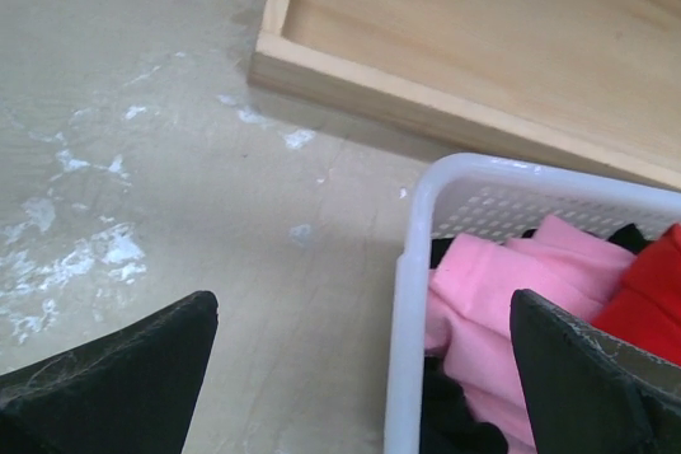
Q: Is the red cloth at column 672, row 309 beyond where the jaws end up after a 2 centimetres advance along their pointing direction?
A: yes
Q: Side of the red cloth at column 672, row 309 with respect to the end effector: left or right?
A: right
